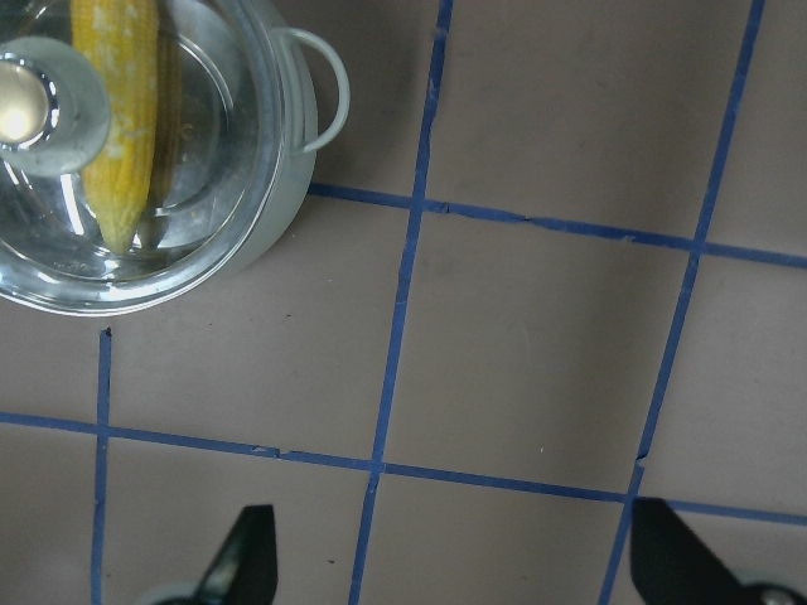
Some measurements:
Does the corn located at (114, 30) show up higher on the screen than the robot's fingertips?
yes
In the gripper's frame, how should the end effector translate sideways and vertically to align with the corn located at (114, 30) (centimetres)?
19.2 centimetres left; 20.2 centimetres up
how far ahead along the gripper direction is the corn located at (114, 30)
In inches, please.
approx. 8.7 inches
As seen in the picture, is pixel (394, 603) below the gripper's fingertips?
yes
